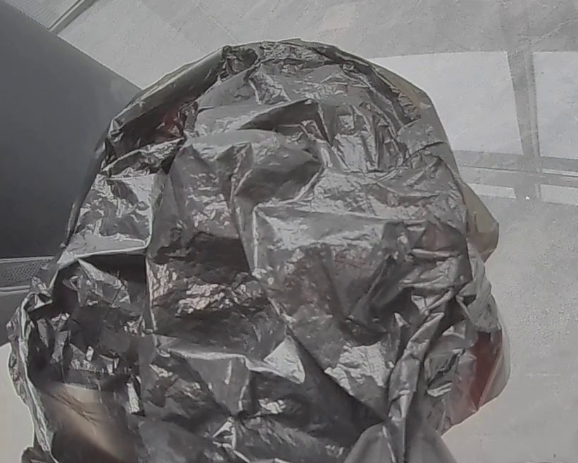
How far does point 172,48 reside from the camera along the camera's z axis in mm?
866

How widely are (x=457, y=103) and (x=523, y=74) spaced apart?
8.1cm

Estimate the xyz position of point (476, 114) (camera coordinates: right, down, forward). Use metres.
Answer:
(0.196, -0.130, 0.346)

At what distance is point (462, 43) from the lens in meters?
0.376

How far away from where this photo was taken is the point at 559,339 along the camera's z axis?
0.820ft

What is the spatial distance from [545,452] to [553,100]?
347mm

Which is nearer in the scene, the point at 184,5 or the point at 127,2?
the point at 184,5

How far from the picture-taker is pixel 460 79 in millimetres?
368

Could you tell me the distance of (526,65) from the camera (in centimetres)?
32.1

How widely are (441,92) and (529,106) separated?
0.342ft

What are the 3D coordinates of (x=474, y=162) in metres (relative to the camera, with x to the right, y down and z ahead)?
(0.187, -0.073, 0.337)

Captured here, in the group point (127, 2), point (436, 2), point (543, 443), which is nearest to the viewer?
point (543, 443)

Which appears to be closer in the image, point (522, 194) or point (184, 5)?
point (522, 194)

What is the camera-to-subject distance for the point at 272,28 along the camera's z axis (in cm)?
62.6

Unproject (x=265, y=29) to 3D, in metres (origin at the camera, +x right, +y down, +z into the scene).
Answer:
(-0.058, -0.371, 0.640)

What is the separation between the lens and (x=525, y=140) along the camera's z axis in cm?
30.7

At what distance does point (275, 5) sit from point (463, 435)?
2.447 feet

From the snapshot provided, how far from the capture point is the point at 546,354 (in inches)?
9.99

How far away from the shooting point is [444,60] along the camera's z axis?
1.268ft

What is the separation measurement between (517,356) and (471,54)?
0.341 meters

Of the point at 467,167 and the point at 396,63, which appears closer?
the point at 467,167

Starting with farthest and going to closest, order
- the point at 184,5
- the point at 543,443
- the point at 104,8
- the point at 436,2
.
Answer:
the point at 104,8
the point at 184,5
the point at 436,2
the point at 543,443

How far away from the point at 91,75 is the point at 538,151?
1.473 ft
